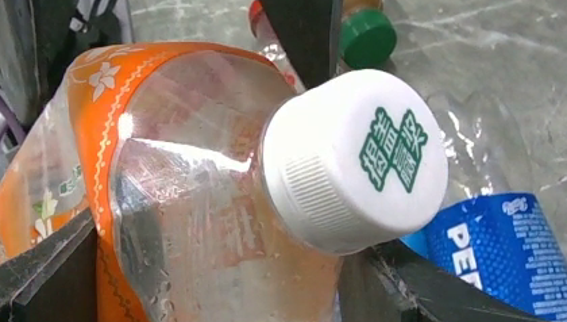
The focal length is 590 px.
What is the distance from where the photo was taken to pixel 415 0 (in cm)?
44.1

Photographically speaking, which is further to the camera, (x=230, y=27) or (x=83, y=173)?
(x=230, y=27)

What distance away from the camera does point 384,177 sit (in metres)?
0.095

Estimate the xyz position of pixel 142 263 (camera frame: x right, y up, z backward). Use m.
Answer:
(-0.029, -0.021, -0.118)

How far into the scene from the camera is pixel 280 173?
0.322 feet

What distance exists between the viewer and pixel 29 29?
130 millimetres

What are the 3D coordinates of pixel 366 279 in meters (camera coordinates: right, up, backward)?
(0.015, -0.021, -0.107)

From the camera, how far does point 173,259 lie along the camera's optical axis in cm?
11.9

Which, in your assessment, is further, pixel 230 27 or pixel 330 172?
pixel 230 27

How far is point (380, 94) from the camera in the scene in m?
0.098

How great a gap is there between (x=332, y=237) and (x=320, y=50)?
10.2 cm

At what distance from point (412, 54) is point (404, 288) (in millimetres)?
348

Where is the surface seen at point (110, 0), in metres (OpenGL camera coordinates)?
(-0.174, 0.160, -0.571)

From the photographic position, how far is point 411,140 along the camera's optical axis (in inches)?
3.92

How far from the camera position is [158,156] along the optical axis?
0.408ft

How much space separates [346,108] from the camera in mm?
94

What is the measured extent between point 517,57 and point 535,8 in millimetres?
41

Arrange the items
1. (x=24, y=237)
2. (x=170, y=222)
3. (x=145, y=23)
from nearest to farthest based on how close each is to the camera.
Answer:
(x=170, y=222) → (x=24, y=237) → (x=145, y=23)

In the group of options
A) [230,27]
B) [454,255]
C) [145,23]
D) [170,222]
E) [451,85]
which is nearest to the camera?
[170,222]

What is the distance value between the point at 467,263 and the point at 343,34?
17.9 cm

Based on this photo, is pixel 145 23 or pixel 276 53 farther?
pixel 145 23

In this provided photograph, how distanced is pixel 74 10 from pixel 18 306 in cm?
39.1
